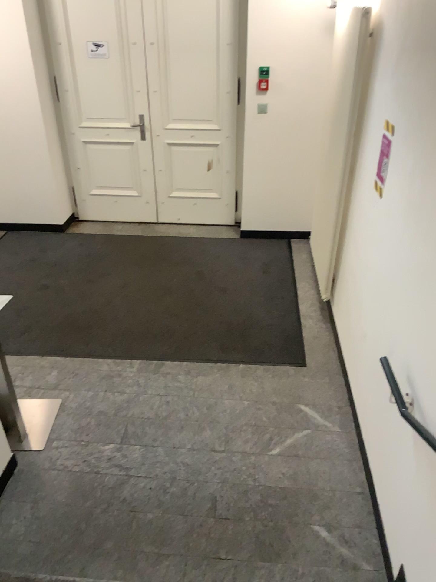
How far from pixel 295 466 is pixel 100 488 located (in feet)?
3.42

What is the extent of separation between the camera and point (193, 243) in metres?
4.89

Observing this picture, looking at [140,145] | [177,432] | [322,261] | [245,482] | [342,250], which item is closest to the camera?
[245,482]

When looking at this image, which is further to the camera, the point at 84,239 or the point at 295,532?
the point at 84,239

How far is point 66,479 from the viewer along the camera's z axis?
2.55 meters

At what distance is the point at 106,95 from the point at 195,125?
0.91 m

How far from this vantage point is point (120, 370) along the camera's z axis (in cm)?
328

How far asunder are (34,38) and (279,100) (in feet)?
7.63

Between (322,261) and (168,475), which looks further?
(322,261)

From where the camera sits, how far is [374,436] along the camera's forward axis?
2.53 meters

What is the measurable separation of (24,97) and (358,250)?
347 centimetres

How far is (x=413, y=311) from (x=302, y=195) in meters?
3.03

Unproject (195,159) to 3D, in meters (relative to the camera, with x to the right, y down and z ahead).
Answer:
(-0.22, -1.28, 4.94)

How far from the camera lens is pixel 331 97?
3.81m

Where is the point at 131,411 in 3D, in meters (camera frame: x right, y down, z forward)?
(-0.53, 0.78, 2.97)

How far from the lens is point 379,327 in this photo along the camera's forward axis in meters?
2.47

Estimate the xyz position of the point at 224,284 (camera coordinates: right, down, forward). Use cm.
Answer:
(7, 0, 421)

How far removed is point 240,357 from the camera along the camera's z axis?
3400 millimetres

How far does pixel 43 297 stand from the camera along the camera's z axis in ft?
13.3

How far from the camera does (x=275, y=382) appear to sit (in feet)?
10.5

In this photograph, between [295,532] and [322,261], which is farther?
[322,261]

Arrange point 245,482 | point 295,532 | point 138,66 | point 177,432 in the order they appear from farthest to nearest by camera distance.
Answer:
point 138,66, point 177,432, point 245,482, point 295,532

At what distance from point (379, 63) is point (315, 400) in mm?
2019
